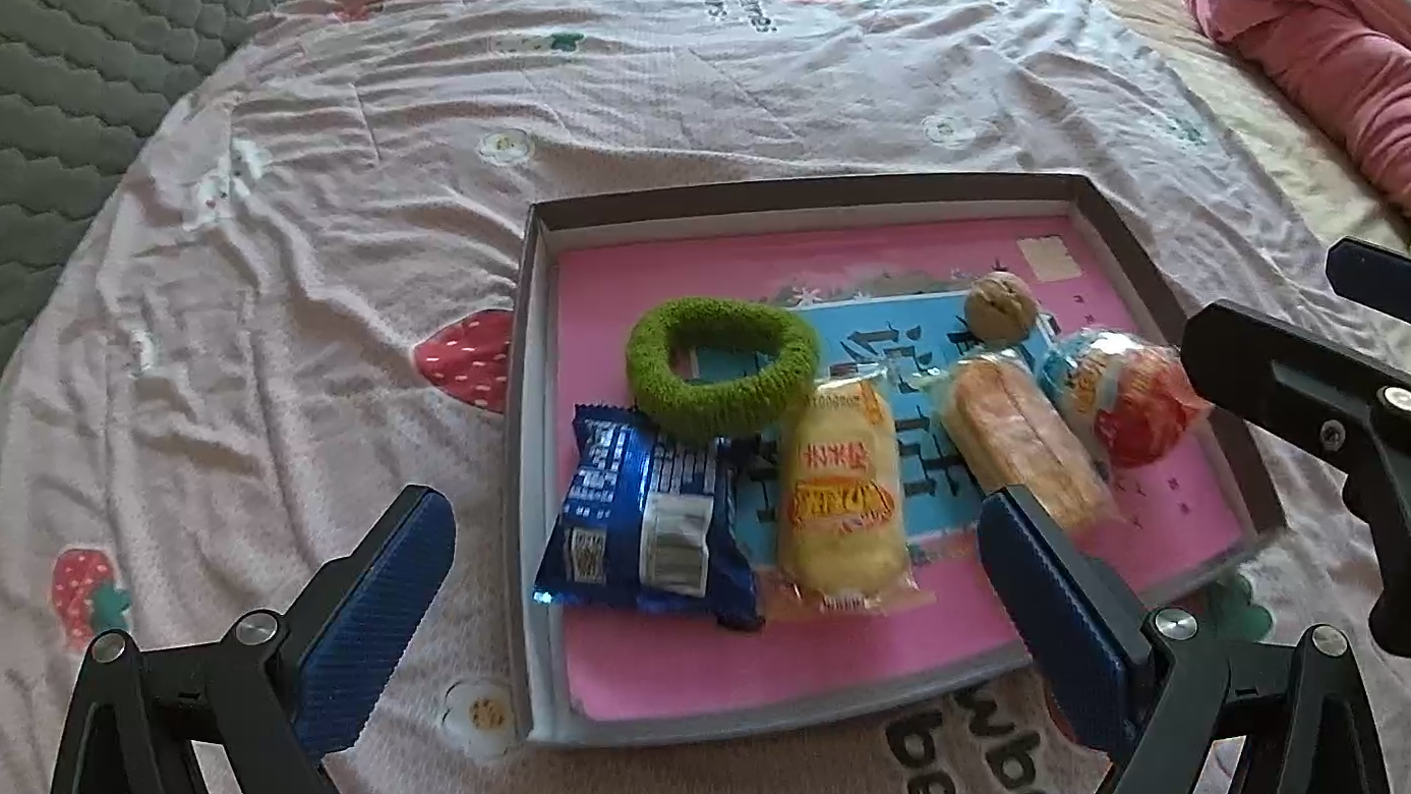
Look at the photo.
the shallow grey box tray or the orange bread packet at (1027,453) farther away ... the shallow grey box tray
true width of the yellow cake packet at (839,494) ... 0.04m
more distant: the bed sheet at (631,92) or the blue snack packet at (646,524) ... the bed sheet
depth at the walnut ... 0.26m
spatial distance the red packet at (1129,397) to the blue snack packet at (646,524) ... 0.18m
